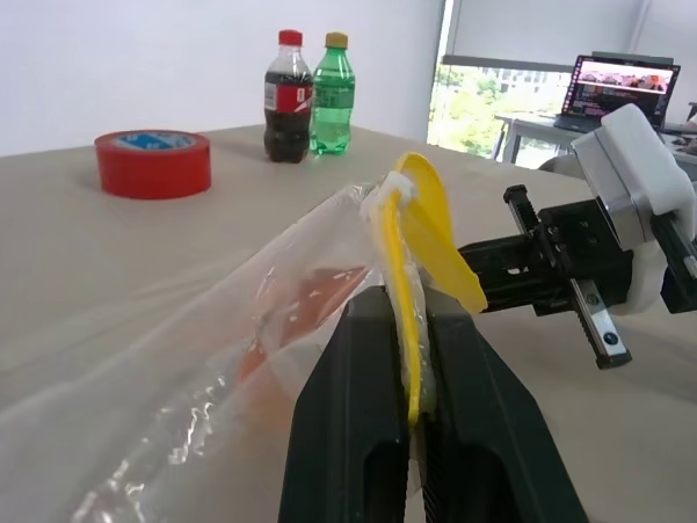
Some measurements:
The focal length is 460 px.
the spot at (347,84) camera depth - 608 millimeters.
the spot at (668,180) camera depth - 152 millimeters.
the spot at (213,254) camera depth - 347 millimeters.
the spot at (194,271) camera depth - 319 millimeters.
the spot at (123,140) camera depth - 467 millimeters.
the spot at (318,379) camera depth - 66 millimeters.
